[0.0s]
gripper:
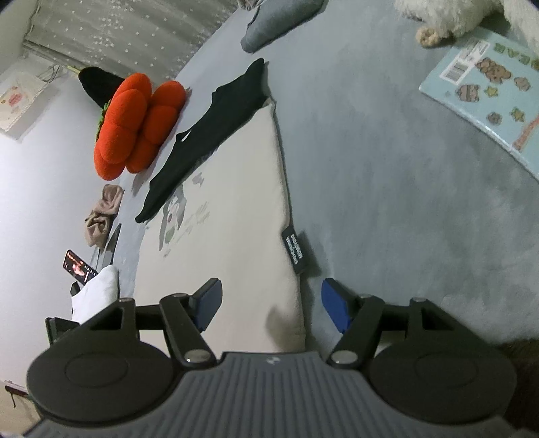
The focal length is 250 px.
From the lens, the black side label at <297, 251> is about 17.5 cm away.
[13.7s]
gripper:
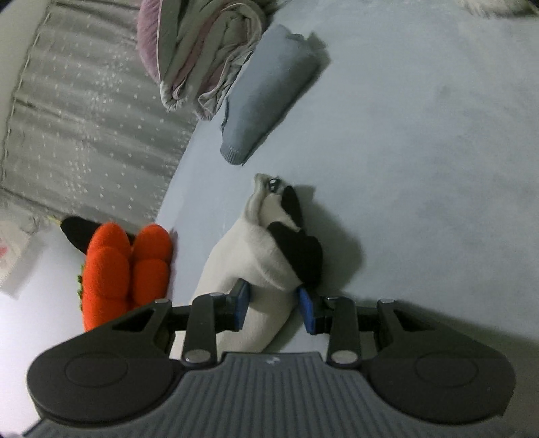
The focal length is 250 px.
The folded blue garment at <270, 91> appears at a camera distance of 27.1 cm.
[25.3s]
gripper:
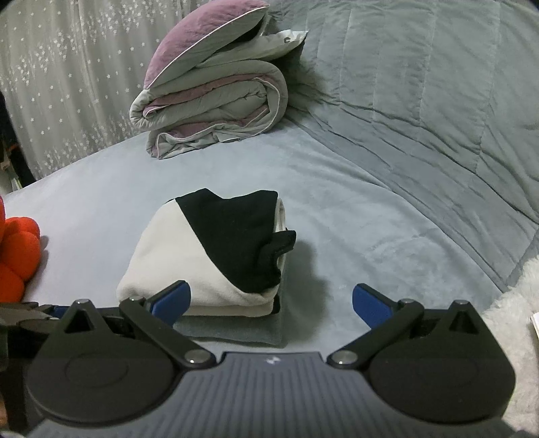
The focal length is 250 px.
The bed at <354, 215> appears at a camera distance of 37.9 cm.
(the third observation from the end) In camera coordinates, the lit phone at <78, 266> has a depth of 61.8 cm.
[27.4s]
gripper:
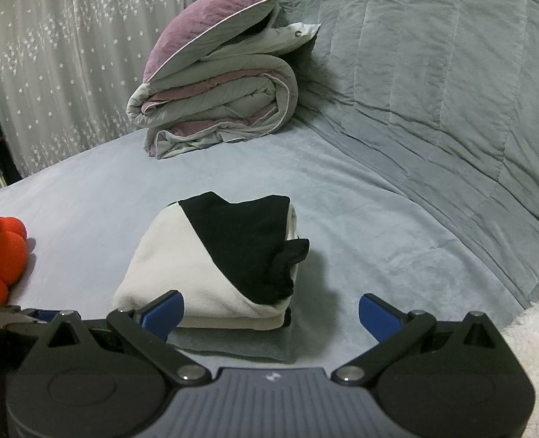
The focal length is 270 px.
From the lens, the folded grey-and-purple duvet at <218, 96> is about 72.3 cm away.
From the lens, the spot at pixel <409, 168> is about 42.8 cm away.
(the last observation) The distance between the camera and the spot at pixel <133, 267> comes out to 27.5 cm.
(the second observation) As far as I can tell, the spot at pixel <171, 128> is 212.4 cm from the camera.
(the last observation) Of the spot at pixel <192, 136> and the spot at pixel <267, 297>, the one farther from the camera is the spot at pixel <192, 136>.
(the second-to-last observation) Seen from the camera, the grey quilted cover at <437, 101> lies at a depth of 31.7 cm.
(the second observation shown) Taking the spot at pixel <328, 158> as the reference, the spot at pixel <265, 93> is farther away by 8.4 cm.
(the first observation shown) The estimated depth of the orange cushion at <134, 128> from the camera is 63.0 cm.
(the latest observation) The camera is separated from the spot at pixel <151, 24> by 156.7 cm.
